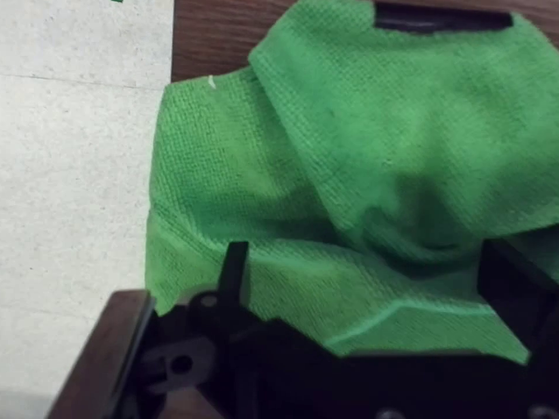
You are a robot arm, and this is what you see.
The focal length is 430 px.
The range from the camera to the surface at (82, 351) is 3.8 in.
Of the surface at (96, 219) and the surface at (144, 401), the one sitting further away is the surface at (96, 219).
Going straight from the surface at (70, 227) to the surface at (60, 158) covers 6.6 in.
